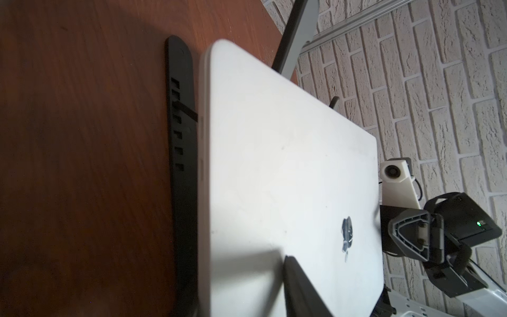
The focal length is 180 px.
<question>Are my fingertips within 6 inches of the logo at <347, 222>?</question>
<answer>yep</answer>
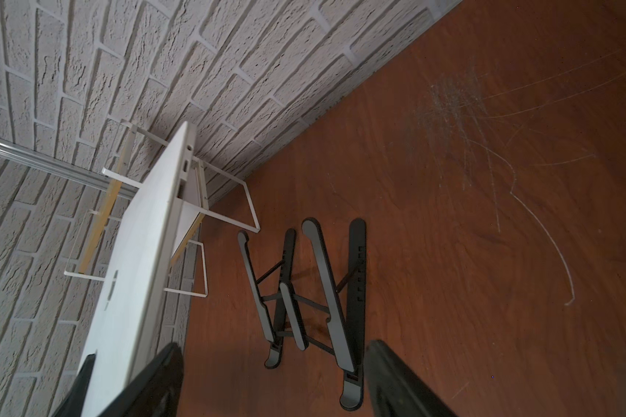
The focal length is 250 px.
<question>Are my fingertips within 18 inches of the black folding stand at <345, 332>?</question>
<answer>yep</answer>
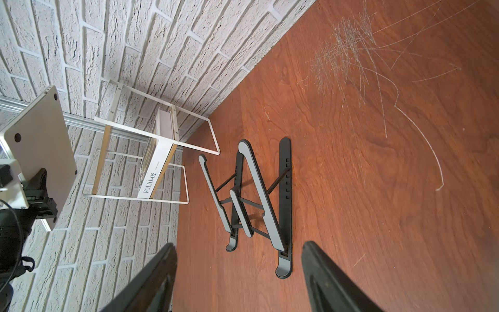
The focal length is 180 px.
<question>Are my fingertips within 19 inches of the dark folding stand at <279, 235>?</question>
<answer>yep</answer>
